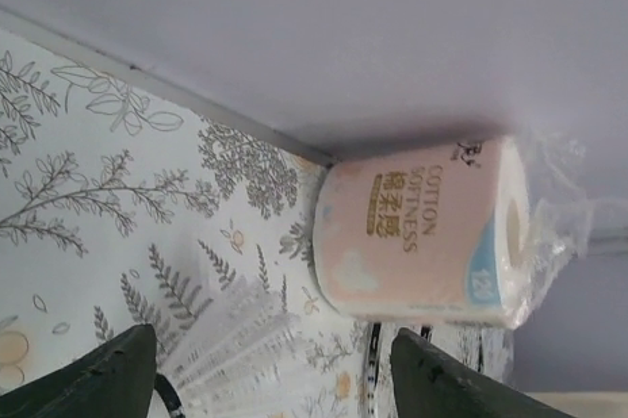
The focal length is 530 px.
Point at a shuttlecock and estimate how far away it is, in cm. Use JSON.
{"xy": [207, 374], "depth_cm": 24.1}
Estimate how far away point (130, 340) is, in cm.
13.0
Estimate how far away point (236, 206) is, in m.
0.27
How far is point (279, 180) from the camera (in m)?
0.30
